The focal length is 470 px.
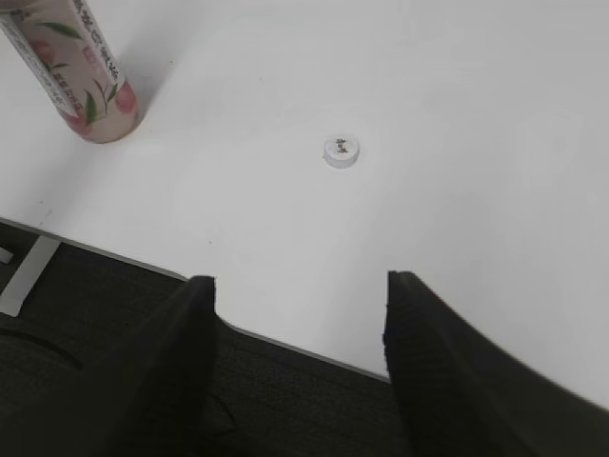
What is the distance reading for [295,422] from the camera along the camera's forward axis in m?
1.093

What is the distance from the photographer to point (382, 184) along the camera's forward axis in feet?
1.279

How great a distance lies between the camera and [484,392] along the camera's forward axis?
0.069m

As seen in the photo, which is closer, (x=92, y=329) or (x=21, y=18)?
(x=21, y=18)

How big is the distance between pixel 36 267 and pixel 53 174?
1.024m

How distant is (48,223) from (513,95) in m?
0.418

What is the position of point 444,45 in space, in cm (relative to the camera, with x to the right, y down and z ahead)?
(13.4, -16.1, 45.7)

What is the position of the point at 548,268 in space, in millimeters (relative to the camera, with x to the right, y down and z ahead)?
(180, 43, 351)

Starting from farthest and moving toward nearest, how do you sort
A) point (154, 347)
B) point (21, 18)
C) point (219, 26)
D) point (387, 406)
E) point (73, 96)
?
point (387, 406), point (219, 26), point (73, 96), point (21, 18), point (154, 347)

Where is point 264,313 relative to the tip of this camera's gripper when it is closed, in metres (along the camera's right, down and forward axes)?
(-0.030, 0.050, 0.223)

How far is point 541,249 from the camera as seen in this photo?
0.357 m

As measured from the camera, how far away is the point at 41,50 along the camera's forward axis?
0.328 m

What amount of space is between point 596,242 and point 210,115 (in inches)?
13.23

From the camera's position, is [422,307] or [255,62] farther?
[255,62]

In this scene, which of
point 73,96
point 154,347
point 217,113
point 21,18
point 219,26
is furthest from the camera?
point 219,26

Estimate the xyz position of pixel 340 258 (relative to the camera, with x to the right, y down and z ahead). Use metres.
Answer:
(0.026, 0.037, 0.362)

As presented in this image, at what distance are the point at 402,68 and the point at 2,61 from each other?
399 millimetres

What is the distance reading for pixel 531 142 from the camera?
40.2 centimetres

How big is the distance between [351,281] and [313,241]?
0.044 meters

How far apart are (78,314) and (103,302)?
6.7cm

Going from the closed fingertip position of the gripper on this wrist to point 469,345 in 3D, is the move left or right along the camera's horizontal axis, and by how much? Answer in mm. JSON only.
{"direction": "right", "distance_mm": 30}

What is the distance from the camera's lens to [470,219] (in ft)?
1.220

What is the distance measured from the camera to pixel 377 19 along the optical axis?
478 mm

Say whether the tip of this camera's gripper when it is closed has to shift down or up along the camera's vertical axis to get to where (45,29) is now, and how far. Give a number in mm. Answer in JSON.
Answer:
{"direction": "up", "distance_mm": 146}

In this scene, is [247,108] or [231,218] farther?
[247,108]

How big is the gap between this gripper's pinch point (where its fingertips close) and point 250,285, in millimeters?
239

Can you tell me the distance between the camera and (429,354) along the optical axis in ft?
0.288
